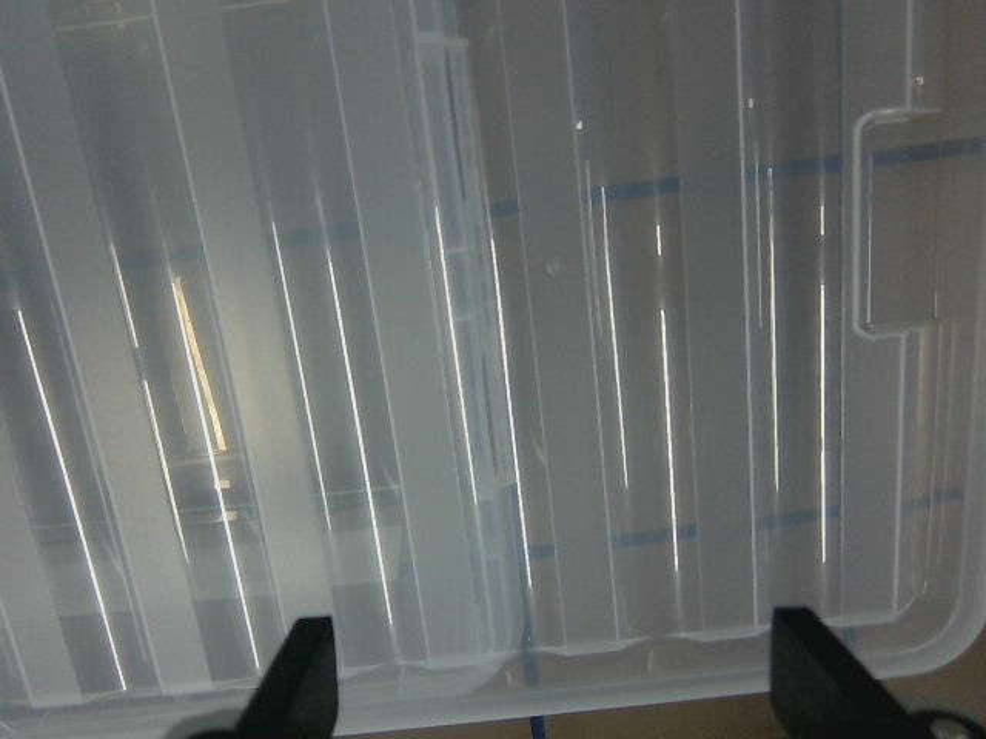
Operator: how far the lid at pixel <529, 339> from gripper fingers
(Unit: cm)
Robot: 14.6 centimetres
